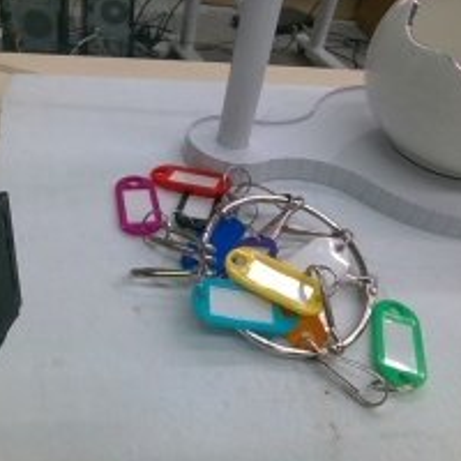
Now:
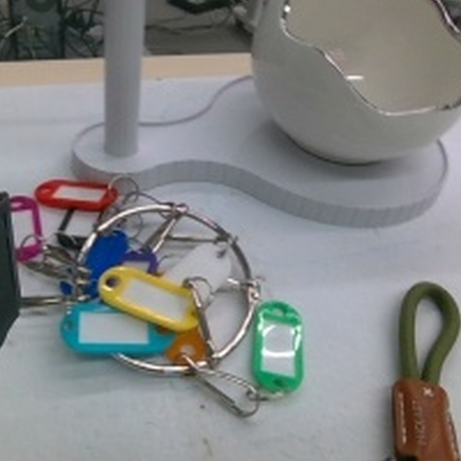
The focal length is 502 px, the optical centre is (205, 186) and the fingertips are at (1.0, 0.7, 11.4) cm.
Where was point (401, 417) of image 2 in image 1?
out of view
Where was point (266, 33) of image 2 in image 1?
[386, 40]
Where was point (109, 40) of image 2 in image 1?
[241, 33]
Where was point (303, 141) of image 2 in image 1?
[411, 151]
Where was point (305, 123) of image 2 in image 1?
[418, 132]
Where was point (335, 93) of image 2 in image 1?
[459, 101]
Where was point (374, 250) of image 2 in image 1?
out of view
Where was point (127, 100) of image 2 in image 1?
[249, 94]
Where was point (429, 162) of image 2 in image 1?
out of view
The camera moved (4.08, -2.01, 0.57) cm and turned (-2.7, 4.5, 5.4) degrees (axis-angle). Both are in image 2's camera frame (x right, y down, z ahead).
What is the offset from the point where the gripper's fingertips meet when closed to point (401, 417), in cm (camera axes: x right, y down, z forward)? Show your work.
Match in image 1: out of view, so can't triangulate
Depth by eye ≈ 19.5 cm
Right of the camera = (x − centre x) × depth ÷ focal length = (401 − 205) × 19.5 ÷ 502 = 7.6 cm
Down from the camera = (y − centre y) × depth ÷ focal length = (417 − 186) × 19.5 ÷ 502 = 9.0 cm
Offset = (right, down, depth) − fingertips = (7.6, 9.0, 19.5) − (1.0, 0.7, 11.4) = (6.6, 8.3, 8.1) cm
If I closed now, would that point be between the fingertips? no
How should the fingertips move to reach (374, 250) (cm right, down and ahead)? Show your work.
Match in image 1: out of view, so can't triangulate
Depth by eye ≈ 28.4 cm
Right of the camera = (x − centre x) × depth ÷ focal length = (374 − 205) × 28.4 ÷ 502 = 9.6 cm
Down from the camera = (y − centre y) × depth ÷ focal length = (250 − 186) × 28.4 ÷ 502 = 3.6 cm
Offset = (right, down, depth) − fingertips = (9.6, 3.6, 28.4) − (1.0, 0.7, 11.4) = (8.6, 2.9, 17.0) cm
If I closed now, would that point be between the fingertips? no
